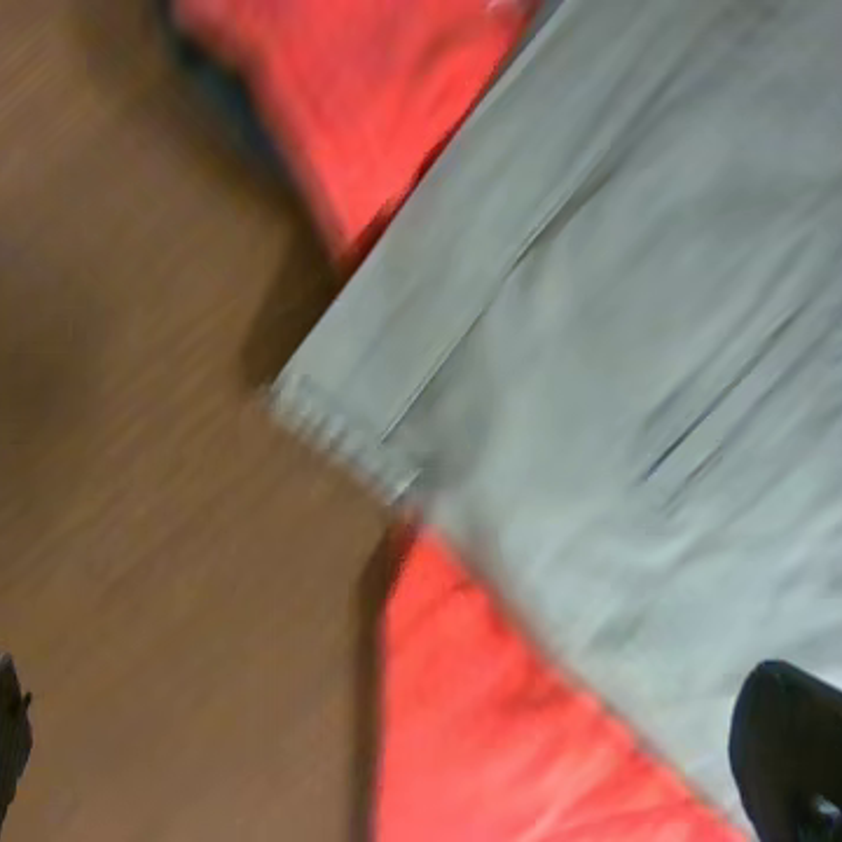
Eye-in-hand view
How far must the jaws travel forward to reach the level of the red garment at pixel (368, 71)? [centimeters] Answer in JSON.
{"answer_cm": 15.2}
